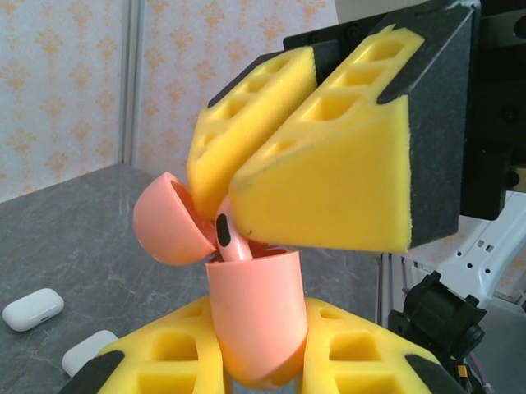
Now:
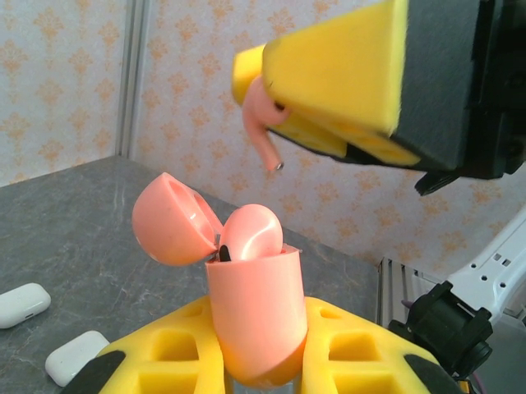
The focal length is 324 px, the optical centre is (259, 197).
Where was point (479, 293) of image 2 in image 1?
[466, 280]
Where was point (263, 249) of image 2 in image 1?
moved
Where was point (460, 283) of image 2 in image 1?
[448, 272]
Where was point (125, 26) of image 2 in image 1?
[122, 38]
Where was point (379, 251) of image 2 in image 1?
hidden
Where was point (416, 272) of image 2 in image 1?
[415, 264]
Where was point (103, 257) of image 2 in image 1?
[111, 261]
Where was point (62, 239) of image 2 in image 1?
[72, 246]
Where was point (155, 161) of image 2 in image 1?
[157, 167]
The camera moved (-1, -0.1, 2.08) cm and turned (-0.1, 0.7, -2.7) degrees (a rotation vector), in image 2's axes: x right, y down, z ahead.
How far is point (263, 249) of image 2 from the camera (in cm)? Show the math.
In image 1: it moved, so can't triangulate
Depth by eye ~ 6.9 cm
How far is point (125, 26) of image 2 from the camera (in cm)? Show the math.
In image 1: (122, 38)
Lens distortion: small
Corrected for the turn = (122, 38) rotated by (0.1, -0.7, 2.7) degrees = (125, 30)
Disparity in y = 30 - 26 = 4 px, too small to triangulate
Depth by eye ~ 74.5 cm
